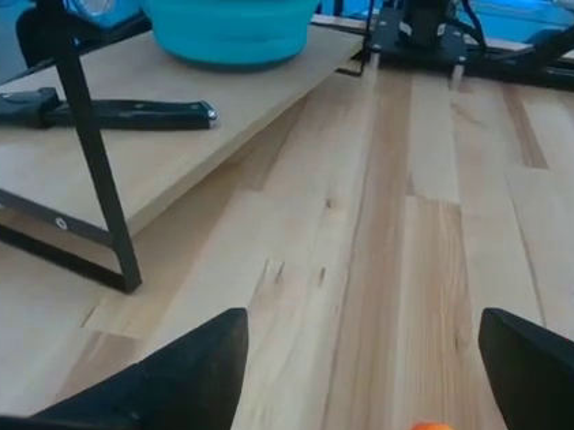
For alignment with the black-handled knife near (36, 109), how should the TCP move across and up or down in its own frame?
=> Shift 206mm left and 44mm up.
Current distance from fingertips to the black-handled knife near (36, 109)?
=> Something like 294mm.
